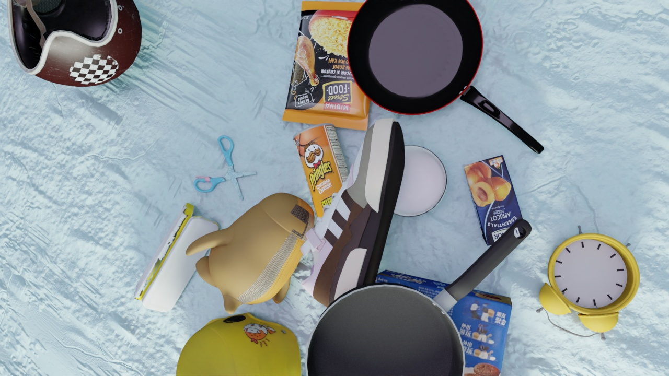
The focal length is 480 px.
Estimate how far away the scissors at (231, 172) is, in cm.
91.3
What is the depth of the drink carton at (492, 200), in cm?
73.7
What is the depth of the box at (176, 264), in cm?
92.3
